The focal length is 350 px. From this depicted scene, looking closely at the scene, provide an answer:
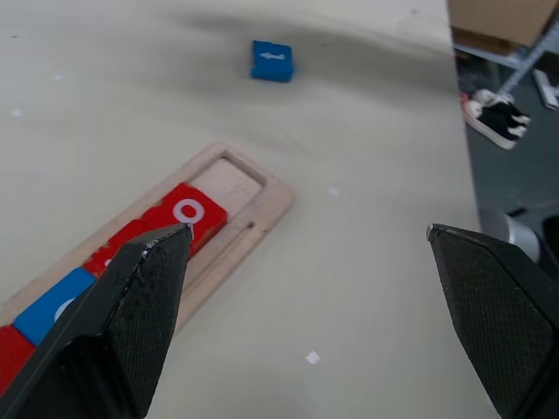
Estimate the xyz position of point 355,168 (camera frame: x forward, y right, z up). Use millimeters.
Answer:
(221, 49, 28)

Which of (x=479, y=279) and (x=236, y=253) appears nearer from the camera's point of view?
(x=479, y=279)

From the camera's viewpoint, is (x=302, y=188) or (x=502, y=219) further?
(x=502, y=219)

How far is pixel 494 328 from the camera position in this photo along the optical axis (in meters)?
0.072

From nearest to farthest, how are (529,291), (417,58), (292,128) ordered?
1. (529,291)
2. (292,128)
3. (417,58)

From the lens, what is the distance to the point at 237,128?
22.0 cm

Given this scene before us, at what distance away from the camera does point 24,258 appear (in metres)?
0.156

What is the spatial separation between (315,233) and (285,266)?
1.07 inches

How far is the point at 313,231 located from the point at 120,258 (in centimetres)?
12.8

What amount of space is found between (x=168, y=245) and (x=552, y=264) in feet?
1.224

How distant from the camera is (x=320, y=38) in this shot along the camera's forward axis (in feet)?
0.952

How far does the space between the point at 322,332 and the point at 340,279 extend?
0.095 ft

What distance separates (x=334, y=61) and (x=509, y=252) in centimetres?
24.2

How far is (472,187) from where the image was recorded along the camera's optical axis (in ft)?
0.763

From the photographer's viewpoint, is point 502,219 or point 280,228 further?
point 502,219

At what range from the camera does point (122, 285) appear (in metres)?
0.065

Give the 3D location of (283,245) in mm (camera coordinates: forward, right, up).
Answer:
(182, 2, -18)

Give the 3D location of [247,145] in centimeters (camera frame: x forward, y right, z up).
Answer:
(21.4, -1.9, 4.1)

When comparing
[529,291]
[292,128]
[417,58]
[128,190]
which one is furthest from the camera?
[417,58]

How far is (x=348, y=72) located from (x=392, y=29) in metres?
0.099

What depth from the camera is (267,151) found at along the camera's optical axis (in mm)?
214

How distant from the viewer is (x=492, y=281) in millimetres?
72

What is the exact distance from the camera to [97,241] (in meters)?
0.165
